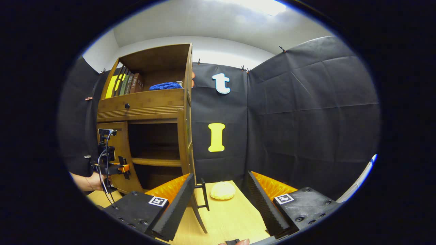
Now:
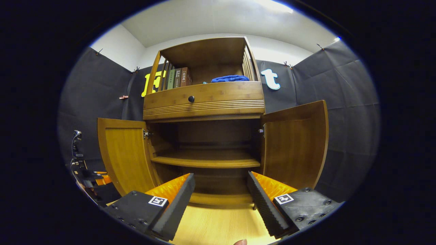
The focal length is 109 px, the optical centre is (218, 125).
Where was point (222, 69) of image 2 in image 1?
[172, 75]
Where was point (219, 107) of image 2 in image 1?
[147, 112]
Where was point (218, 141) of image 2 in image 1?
[161, 142]
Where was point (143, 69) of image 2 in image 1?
[109, 71]
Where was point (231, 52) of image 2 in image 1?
[179, 59]
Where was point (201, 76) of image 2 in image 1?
[152, 80]
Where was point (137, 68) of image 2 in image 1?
[104, 70]
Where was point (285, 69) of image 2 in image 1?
[241, 73]
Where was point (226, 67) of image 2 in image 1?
[175, 72]
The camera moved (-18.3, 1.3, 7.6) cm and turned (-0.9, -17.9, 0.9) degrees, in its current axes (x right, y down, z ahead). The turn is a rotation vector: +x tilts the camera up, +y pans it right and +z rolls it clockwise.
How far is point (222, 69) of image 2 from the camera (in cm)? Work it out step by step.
In image 1: (172, 75)
Lens distortion: too large to triangulate
Estimated depth ~ 79.8 cm
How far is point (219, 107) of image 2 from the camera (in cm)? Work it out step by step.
In image 1: (147, 112)
Lens distortion: too large to triangulate
Estimated depth ~ 40.2 cm
